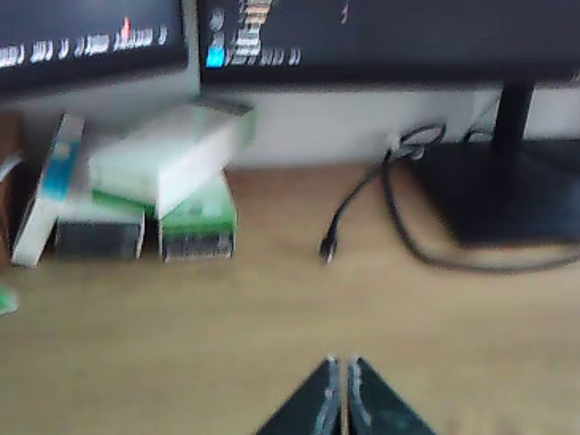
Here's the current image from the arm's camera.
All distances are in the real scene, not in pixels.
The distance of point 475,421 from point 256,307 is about 14 cm.
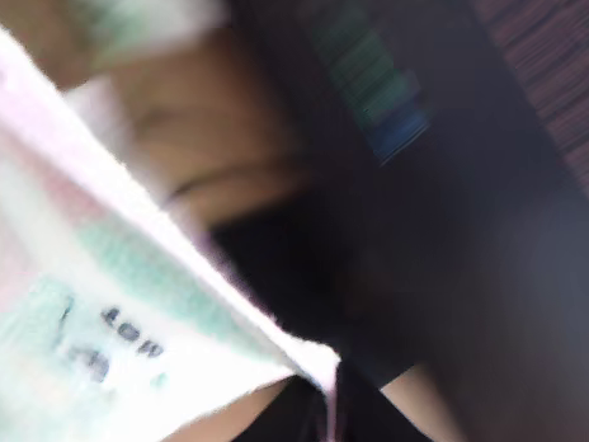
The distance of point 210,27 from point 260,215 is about 18 cm.
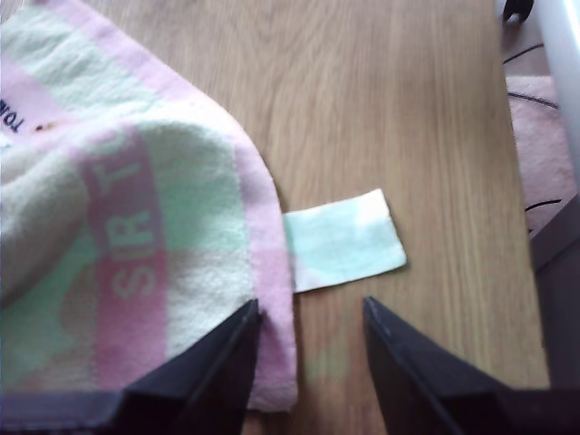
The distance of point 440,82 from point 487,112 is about 2 cm.
